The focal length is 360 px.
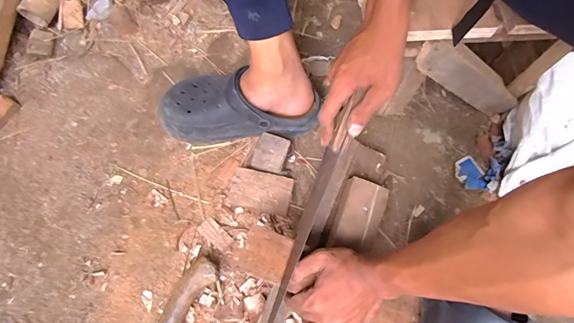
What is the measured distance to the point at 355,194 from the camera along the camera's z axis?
52.1cm

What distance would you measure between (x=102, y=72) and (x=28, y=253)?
34.2 centimetres

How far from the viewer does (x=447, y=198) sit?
0.618 meters

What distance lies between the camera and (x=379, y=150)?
62.2cm

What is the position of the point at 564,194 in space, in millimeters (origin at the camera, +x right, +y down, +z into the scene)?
(154, 19, 198)

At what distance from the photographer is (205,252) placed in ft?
1.856

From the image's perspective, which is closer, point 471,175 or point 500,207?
point 500,207

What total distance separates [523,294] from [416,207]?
15.41 inches

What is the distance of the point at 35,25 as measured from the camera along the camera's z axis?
2.297ft

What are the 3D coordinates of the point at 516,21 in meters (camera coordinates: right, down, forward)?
(0.274, -0.167, 0.426)

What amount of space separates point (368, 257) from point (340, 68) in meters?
0.216

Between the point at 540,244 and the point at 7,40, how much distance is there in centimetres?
84.4

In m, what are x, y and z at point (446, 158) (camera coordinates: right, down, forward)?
(0.288, -0.006, 0.644)

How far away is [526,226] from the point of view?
22.1cm

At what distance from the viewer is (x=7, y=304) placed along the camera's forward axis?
54.2 cm

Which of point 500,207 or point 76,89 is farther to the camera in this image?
point 76,89

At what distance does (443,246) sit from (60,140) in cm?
62.8

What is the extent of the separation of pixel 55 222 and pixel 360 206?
0.491 m

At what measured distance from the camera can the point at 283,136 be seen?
2.003 feet

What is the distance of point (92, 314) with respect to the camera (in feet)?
1.768

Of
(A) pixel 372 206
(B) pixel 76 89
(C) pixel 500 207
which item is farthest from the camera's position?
(B) pixel 76 89

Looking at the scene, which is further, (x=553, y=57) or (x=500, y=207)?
(x=553, y=57)

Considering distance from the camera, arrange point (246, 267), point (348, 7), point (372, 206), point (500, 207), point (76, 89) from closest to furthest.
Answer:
point (500, 207)
point (246, 267)
point (372, 206)
point (76, 89)
point (348, 7)
